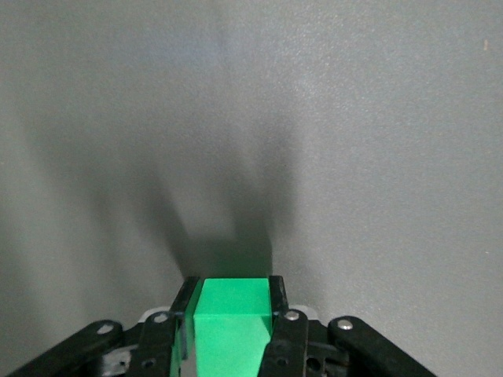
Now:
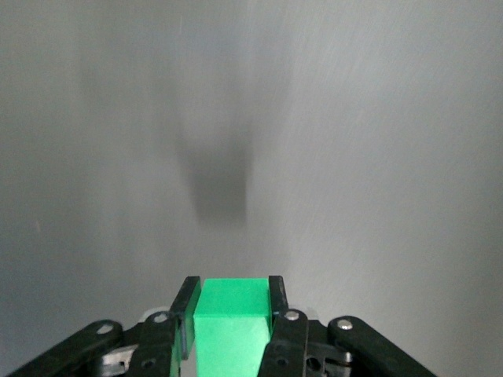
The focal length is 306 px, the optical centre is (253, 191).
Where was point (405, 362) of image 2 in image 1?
on the gripper
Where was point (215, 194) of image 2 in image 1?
out of view
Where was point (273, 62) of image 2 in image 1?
out of view
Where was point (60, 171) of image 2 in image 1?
out of view
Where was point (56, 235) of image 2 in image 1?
out of view
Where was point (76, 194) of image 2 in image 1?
out of view
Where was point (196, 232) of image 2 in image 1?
out of view
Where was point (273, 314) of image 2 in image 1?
on the gripper
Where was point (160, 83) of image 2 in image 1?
out of view
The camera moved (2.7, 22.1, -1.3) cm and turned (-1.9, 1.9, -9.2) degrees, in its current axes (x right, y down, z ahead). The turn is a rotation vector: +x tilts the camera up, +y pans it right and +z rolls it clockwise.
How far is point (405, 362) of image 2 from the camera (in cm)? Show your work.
Same point in image 1: it moves with the camera, so can't triangulate
Depth by eye ≈ 9.0 cm
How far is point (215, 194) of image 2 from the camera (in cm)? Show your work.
Same point in image 1: out of view, so can't triangulate
Depth by eye ≈ 22.4 cm
